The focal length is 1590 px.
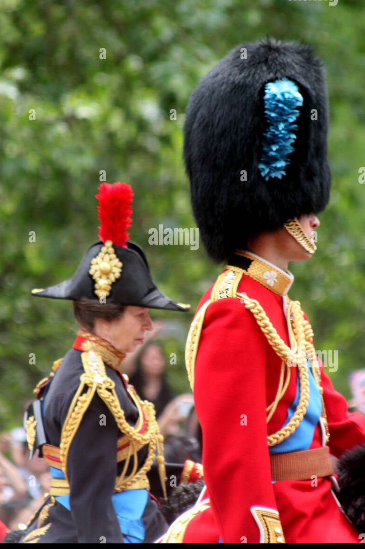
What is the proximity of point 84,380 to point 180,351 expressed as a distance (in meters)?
8.31

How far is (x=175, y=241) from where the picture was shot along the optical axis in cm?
1334

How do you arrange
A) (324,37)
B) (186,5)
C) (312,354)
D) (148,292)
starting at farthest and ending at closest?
(324,37), (186,5), (148,292), (312,354)

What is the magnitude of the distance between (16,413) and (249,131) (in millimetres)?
9627

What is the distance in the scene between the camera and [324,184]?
17.1ft

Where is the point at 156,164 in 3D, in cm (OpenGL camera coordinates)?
(-22, 90, -1304)

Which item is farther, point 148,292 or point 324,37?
point 324,37

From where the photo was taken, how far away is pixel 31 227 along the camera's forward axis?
13.0 meters

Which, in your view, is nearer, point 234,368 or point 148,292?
point 234,368

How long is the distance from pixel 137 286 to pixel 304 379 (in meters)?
1.50

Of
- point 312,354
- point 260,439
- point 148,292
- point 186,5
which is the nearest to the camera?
point 260,439

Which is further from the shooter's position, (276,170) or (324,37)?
(324,37)

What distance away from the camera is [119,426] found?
575cm

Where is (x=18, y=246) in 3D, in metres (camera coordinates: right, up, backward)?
(-1.38, 0.23, -13.40)

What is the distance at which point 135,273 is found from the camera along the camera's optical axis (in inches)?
244

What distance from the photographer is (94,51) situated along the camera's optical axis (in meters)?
12.9

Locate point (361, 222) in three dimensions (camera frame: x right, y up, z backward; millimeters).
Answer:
(2132, 621, -18991)

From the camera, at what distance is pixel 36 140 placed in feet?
40.2

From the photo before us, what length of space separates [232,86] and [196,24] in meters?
7.60

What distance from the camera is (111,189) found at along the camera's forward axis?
618cm

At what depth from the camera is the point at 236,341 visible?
442 centimetres

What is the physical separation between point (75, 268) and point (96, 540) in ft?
25.8

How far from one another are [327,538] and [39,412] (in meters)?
1.86
